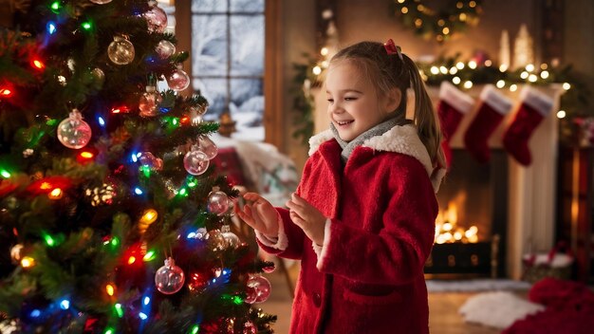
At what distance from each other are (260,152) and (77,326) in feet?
11.3

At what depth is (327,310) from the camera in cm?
146

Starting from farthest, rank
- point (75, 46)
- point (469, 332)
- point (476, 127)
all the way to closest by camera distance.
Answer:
point (476, 127)
point (469, 332)
point (75, 46)

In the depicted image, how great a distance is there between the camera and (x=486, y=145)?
4.59 meters

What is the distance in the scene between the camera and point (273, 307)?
3.92m

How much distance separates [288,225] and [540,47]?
4.04 metres

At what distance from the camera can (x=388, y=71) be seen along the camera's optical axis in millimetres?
1479

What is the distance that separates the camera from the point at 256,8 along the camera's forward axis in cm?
505

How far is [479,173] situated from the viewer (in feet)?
15.9

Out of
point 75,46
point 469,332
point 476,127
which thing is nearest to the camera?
point 75,46

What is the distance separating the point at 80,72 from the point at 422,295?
82 cm

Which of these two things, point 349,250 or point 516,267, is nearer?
point 349,250

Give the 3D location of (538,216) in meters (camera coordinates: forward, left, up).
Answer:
(4.72, -1.56, -0.32)

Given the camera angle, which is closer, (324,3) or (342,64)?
(342,64)

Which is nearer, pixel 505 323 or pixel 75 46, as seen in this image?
pixel 75 46

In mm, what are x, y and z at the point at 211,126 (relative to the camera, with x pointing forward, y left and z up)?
(1429, 168, 79)

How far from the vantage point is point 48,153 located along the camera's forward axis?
3.70ft

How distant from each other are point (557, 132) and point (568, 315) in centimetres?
172

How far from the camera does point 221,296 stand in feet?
4.32

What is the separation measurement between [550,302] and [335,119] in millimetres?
2843

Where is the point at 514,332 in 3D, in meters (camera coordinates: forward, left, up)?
(3.32, -0.99, -0.75)

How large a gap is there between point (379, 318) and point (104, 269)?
1.91ft

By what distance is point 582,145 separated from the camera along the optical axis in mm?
4617
